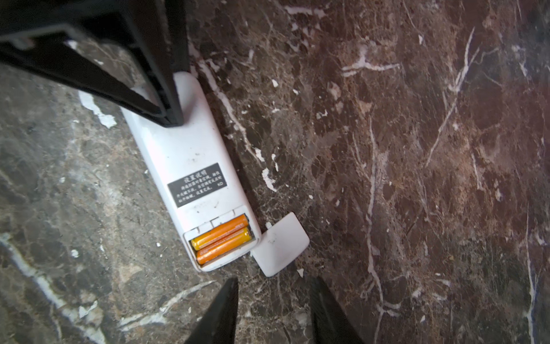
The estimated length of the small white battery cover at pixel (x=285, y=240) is 48 mm.
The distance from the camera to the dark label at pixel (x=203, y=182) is 140 mm.
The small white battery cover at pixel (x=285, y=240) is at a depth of 170 mm.
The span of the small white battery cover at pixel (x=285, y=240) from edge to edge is 34 mm.
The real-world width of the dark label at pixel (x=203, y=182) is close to 17 mm.
